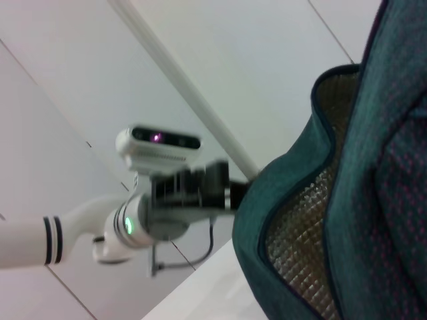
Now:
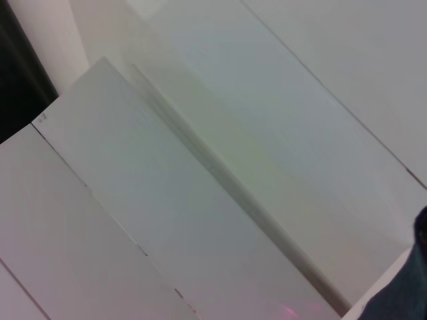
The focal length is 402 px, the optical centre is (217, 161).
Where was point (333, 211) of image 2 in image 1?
[276, 105]
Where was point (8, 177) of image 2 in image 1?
out of view
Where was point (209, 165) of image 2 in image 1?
[158, 57]
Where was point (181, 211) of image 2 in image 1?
[127, 103]
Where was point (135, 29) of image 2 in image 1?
out of view
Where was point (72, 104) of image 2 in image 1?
out of view
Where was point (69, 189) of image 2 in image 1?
[5, 70]
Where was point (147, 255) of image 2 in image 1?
[90, 145]
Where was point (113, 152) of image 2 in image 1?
[54, 34]
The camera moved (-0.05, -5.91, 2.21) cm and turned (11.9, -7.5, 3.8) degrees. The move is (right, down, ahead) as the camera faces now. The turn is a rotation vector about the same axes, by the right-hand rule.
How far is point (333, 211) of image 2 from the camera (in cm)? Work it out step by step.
Match in image 1: (276, 105)
Lens distortion: small
With the camera's turn undone = (276, 105) rotated by (-11.9, 7.5, -3.8) degrees = (329, 183)
Parallax in y = 183 - 211 = -28 px
Pixels from centre = 183 - 161 = 22 px
Depth = (focal length * move down - pixels from centre * move ahead) / parallax = (402 * (-5.91) - 22 * 2.21) / (-28) = (-2375.82 - 48.62) / (-28) = -2424.44 / (-28) = 86.6 cm
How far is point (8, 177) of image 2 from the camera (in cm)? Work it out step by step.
Match in image 1: out of view, so can't triangulate
Estimated depth ~ 137.1 cm
